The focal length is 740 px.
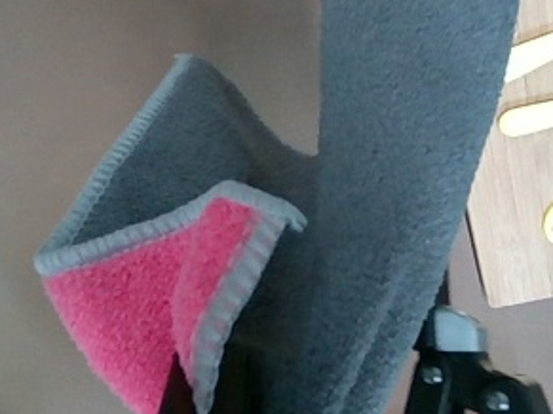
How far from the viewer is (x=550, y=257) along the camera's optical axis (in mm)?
611

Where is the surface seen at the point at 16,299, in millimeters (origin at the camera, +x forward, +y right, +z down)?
(671, -235, 82)

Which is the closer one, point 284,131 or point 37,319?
point 284,131

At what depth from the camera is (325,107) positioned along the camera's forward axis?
7.17 inches

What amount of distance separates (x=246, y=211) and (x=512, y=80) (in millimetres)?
381

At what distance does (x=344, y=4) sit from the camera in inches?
7.29

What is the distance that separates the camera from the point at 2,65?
1.649 ft

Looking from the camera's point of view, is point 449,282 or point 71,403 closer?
point 449,282

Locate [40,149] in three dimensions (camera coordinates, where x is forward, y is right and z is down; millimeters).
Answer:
(553, -179, -44)

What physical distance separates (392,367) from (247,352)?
3.1 centimetres

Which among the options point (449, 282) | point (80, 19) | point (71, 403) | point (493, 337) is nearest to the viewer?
point (80, 19)

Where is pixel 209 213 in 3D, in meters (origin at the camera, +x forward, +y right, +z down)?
(0.163, -0.015, 0.001)

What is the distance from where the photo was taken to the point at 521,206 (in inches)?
22.44

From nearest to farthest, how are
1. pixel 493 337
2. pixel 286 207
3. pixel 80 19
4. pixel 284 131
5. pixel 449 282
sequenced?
pixel 286 207
pixel 80 19
pixel 284 131
pixel 449 282
pixel 493 337

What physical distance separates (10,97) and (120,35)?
0.332 feet

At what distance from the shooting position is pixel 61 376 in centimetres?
75.2

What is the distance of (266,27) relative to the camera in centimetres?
48.0

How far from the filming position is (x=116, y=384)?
0.177 metres

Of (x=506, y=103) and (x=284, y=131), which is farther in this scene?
(x=284, y=131)

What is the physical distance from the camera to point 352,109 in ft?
0.580

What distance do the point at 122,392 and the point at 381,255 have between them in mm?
68
